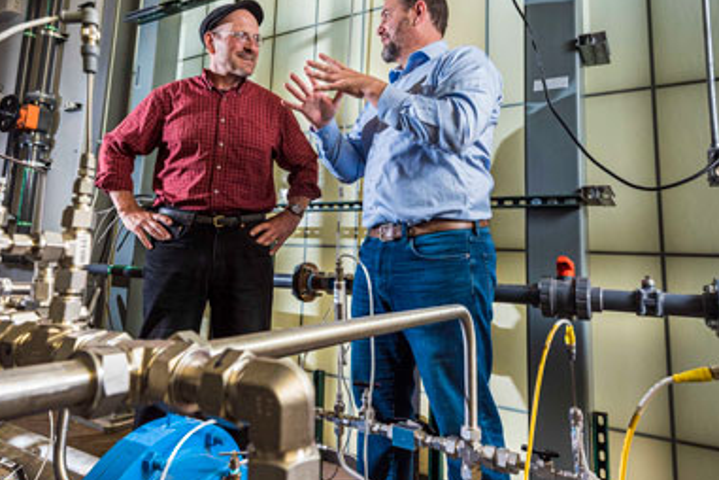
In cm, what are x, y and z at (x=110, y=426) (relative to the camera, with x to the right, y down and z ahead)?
(-110, 81, 223)

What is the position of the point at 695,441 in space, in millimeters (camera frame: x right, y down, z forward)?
(950, 563, 1626)

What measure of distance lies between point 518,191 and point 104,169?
4.63ft

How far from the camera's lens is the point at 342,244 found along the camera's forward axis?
2185 millimetres

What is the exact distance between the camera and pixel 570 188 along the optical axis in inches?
56.3

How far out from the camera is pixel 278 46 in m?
2.46

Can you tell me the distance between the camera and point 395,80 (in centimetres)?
150

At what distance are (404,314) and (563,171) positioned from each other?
99 centimetres

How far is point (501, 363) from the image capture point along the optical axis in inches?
73.2

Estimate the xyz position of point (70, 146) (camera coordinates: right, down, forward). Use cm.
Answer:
(-179, -58, 296)

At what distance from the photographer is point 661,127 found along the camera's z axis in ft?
5.46

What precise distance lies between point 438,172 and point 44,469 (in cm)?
110

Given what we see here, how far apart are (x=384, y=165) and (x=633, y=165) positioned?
86cm

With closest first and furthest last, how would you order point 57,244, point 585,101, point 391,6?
point 57,244 < point 391,6 < point 585,101

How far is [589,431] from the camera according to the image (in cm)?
139

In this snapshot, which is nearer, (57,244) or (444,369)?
(57,244)

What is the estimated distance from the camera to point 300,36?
2377 mm

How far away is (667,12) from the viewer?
1.66 m

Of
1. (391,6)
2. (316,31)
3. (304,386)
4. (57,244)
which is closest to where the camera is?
(304,386)

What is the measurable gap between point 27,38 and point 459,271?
12.2ft

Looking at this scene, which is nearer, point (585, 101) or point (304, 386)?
point (304, 386)

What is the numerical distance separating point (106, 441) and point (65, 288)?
71.6 inches
